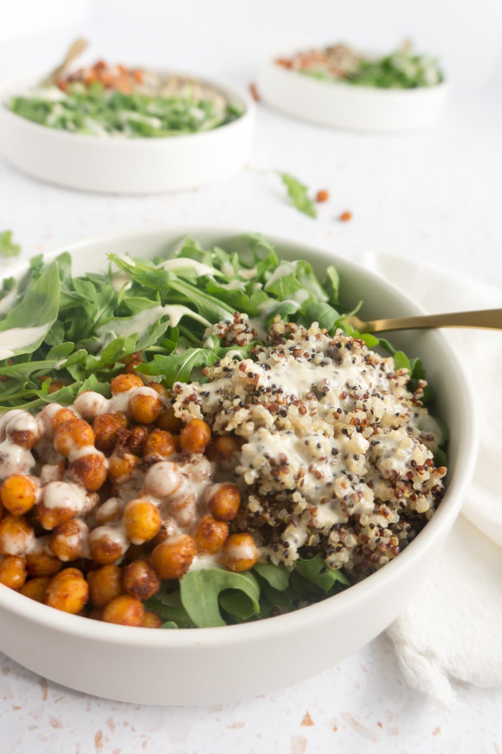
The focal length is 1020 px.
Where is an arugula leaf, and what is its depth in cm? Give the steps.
Pixel: (210, 592)
Edges: (181, 600), (258, 584)
Size in the image = sqrt((258 - 181)**2 + (600 - 584)**2) = 79 px
Physical size ~ 2.3 cm
Depth = focal length * physical size / size in the image = 1020 * 2.3 / 79 = 29.7 cm
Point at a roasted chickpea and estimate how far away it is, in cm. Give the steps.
Pixel: (68, 591)
Edges: (58, 609), (78, 570)
Size in the image = sqrt((78 - 58)**2 + (609 - 570)**2) = 44 px
Physical size ~ 1.3 cm
Depth = focal length * physical size / size in the image = 1020 * 1.3 / 44 = 30.1 cm
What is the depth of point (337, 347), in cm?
35.6
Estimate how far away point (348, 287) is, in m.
0.419
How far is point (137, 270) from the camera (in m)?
0.385
